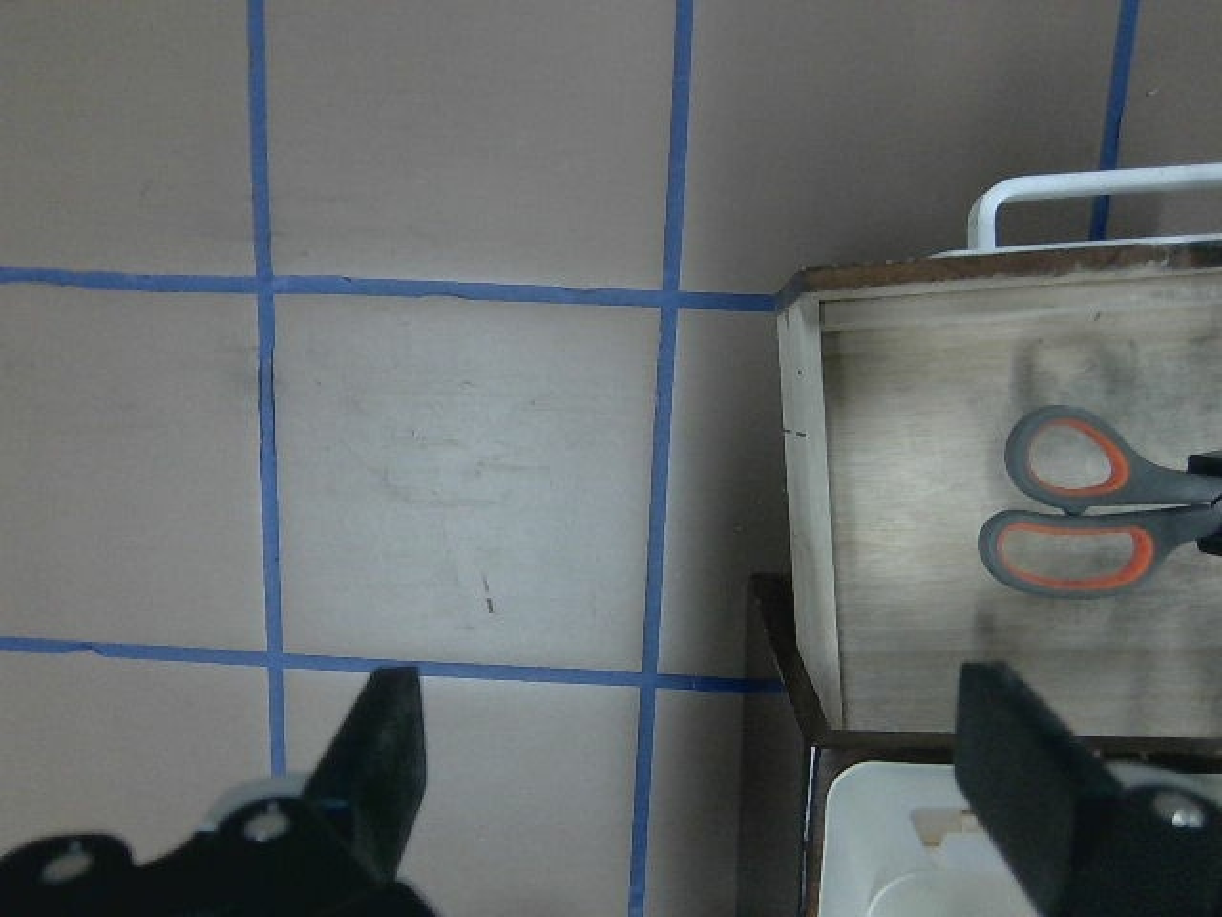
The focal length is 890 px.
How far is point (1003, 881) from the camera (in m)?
0.274
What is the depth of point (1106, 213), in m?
0.505
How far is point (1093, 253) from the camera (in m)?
0.344
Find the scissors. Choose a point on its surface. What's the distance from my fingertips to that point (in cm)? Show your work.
Where the fingertips would meet: at (690, 672), depth ~ 15.9 cm
Scissors: at (1037, 553), depth ~ 41.6 cm
Forward = object depth - fingertip depth = 41.6 - 15.9 = 25.7 cm
Right of the fingertips ~ 18.0 cm
Down from the fingertips ~ 0.7 cm
Distance = sqrt(forward**2 + right**2 + down**2) = sqrt(25.7**2 + 18.0**2 + 0.7**2) = 31.4 cm
